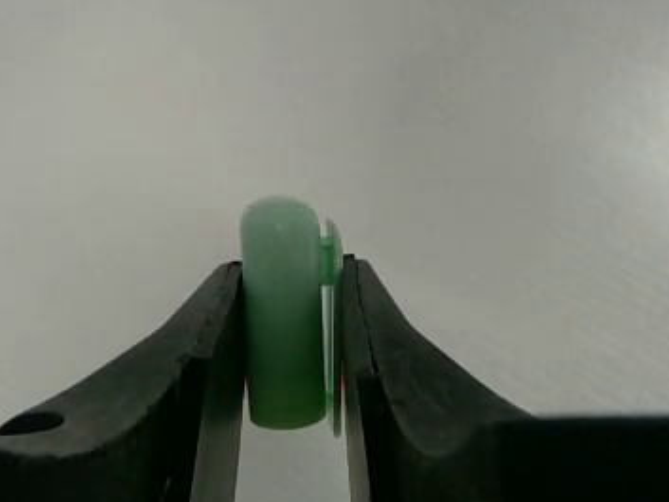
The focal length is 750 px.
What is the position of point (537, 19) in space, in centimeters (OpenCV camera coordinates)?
(6.4, -7.3, 23.1)

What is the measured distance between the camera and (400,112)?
9.51 inches

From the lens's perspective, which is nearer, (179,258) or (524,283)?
(524,283)

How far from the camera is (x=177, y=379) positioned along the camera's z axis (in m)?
0.09

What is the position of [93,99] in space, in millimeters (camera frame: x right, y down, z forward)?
(-89, -56, 271)

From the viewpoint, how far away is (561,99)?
0.23 m

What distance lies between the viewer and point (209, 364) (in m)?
0.10

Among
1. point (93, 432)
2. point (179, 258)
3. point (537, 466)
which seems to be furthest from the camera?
point (179, 258)

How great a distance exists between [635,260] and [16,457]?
0.21m

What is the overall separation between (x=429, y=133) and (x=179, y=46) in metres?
0.10

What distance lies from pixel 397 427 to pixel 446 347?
168 millimetres

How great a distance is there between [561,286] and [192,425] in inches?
6.48

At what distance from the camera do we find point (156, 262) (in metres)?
0.26

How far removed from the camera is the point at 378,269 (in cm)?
24.3

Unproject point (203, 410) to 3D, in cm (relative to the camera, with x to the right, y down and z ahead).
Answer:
(-1.6, 2.0, 9.6)

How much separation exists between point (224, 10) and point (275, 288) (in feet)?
0.50

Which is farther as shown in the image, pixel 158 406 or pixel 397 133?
pixel 397 133

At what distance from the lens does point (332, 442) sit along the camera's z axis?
0.811ft

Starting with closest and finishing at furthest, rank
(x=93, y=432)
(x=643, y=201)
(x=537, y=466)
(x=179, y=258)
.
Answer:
(x=537, y=466) < (x=93, y=432) < (x=643, y=201) < (x=179, y=258)

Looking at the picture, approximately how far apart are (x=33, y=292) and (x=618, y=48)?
219 mm

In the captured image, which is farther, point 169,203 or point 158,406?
point 169,203

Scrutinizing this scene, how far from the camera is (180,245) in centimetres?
26.1

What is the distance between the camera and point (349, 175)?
246mm
